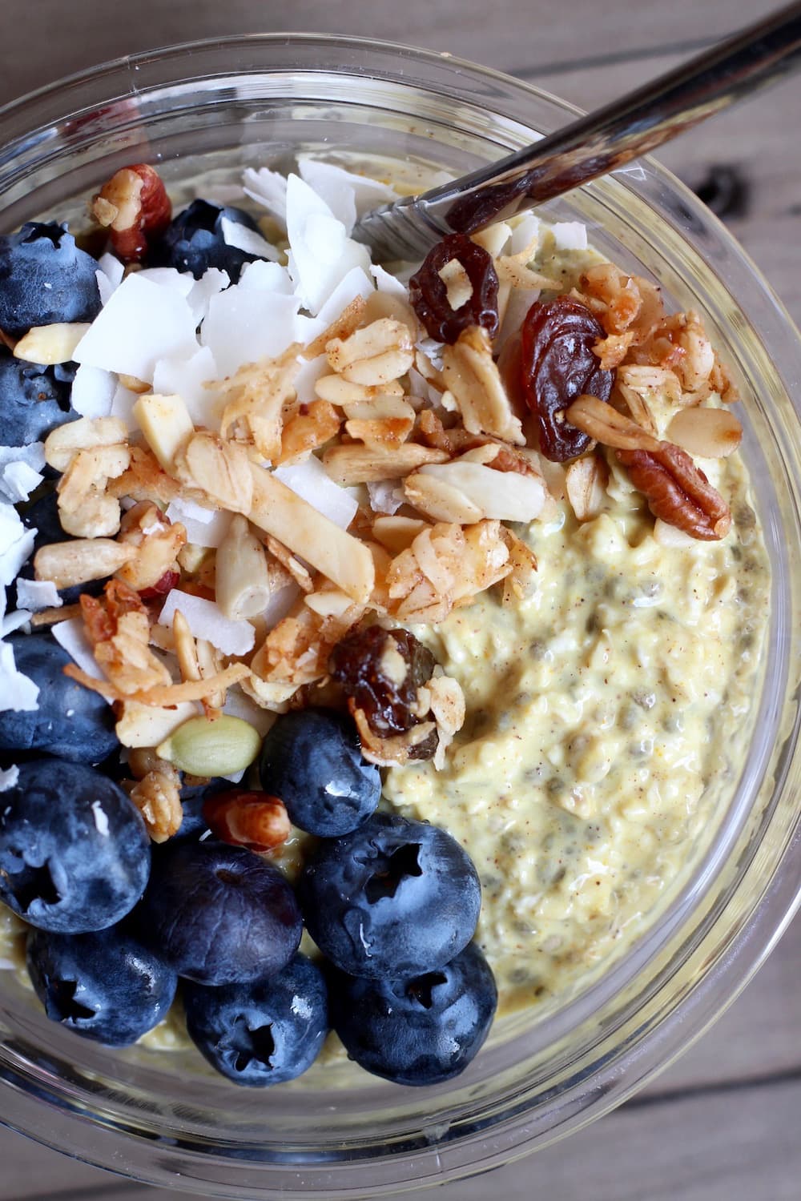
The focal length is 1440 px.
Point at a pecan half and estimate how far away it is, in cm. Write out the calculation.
Pixel: (678, 490)
Endpoints: (616, 451), (726, 533)
Apparent span = √((726 - 616)² + (533 - 451)²) = 137 px
True span ≈ 1.2 cm
Distance from the camera = focal length · true span / apparent span = 1440 · 1.2 / 137 = 12.6 cm
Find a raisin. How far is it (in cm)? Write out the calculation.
Pixel: (561, 370)
Endpoints: (561, 297), (561, 461)
Apparent span = 461 - 297 = 164 px
True span ≈ 1.5 cm
Distance from the camera = focal length · true span / apparent span = 1440 · 1.5 / 164 = 13.2 cm
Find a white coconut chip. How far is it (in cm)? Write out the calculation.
Pixel: (317, 247)
Endpoints: (298, 175), (327, 299)
Apparent span = √((327 - 298)² + (299 - 175)²) = 127 px
True span ≈ 1.2 cm
Distance from the camera = focal length · true span / apparent span = 1440 · 1.2 / 127 = 13.6 cm
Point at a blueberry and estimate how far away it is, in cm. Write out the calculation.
Pixel: (389, 897)
Endpoints: (303, 902), (481, 895)
Apparent span = √((481 - 303)² + (902 - 895)²) = 178 px
True span ≈ 1.6 cm
Distance from the camera = focal length · true span / apparent span = 1440 · 1.6 / 178 = 12.9 cm
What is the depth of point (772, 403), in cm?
15.0
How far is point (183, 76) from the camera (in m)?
0.144
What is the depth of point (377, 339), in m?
0.129
